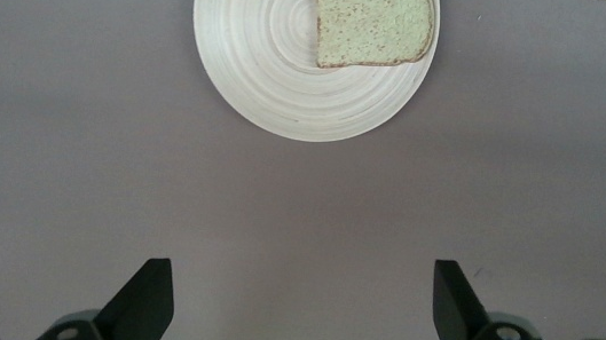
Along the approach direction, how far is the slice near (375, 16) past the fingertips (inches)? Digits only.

15.5

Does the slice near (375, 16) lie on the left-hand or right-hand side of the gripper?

right

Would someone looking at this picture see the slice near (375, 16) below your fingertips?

no

